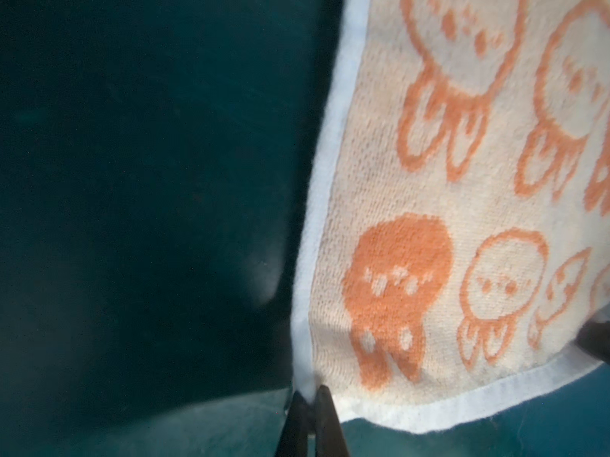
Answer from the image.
If I'm looking through this camera, how far away is point x=509, y=20? Answer in cm. Use a full sentence.

The scene depth at point x=509, y=20 is 8.0 centimetres.

Farther one, point x=122, y=174 or point x=482, y=178? Use a full sentence.

Of point x=122, y=174 and point x=482, y=178, the one sitting further away is point x=482, y=178.

Depth-wise, which is further back, point x=193, y=397 or point x=581, y=224? Use a full sentence.

Of point x=193, y=397 and point x=581, y=224, the more remote from the camera is point x=581, y=224.

Estimate depth: point x=320, y=238. Answer in cm. Use a full sentence.

By my estimate, point x=320, y=238 is 8.5 centimetres from the camera.

Is distance camera to point x=543, y=341 smaller than 40 centimetres? Answer yes or no.

yes

